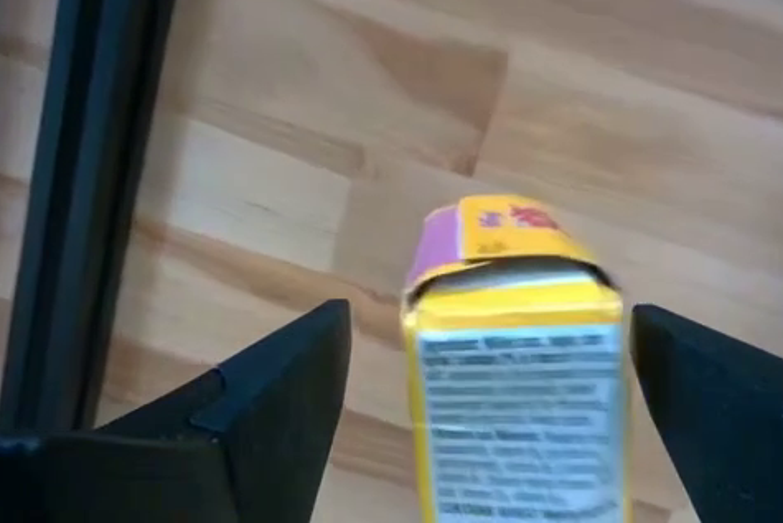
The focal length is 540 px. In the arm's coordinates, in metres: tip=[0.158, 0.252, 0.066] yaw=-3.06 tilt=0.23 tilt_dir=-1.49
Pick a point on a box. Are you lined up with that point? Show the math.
Box: pixel (516, 375)
Spot straight below the gripper: (492, 324)
Offset right in the image ≈ 0.003 m
Offset up in the image ≈ -0.002 m
Image right, in the arm's axes = (cos(yaw), sin(yaw)) = (cos(-3.06), sin(-3.06)) = (-0.997, -0.082)
Image up, in the arm's axes = (-sin(yaw), cos(yaw)) = (0.082, -0.997)
Move = offset right · image right + offset up · image up = 0.003 · (-0.997, -0.082) + (-0.002) · (0.082, -0.997) = (-0.003, 0.002) m
Target = tip + move = (0.158, 0.252) + (-0.003, 0.002) = (0.155, 0.254) m
Distance to move = √((-0.003)² + 0.002²) = 0.004 m
Lined up (within 0.02 m)? 0.004 < 0.02, so yes
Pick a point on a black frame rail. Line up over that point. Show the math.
Black frame rail: pixel (58, 179)
Spot straight below the gripper: (492, 324)
Offset right in the image ≈ -0.115 m
Offset up in the image ≈ 0.029 m
Image right, in the arm's axes = (cos(yaw), sin(yaw)) = (cos(-3.06), sin(-3.06)) = (-0.997, -0.082)
Image up, in the arm's axes = (-sin(yaw), cos(yaw)) = (0.082, -0.997)
Move = offset right · image right + offset up · image up = -0.115 · (-0.997, -0.082) + 0.029 · (0.082, -0.997) = (0.117, -0.019) m
Target = tip + move = (0.158, 0.252) + (0.117, -0.019) = (0.275, 0.233) m
Distance to move = √(0.117² + (-0.019)²) = 0.119 m
Lined up already (within 0.02 m)? 0.119 ≥ 0.02, so no
